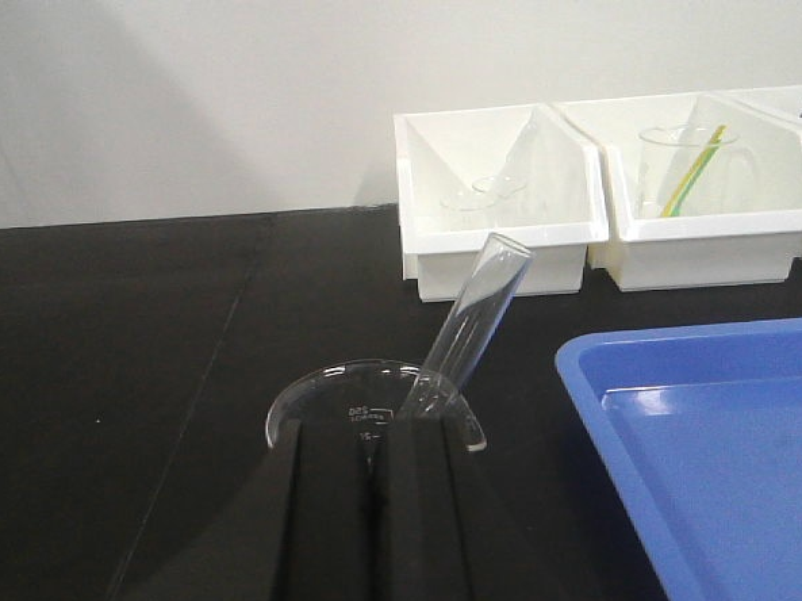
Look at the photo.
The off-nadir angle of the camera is 63°.
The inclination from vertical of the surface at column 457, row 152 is 5°.
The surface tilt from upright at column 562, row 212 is 15°.
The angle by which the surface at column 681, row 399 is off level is 3°.
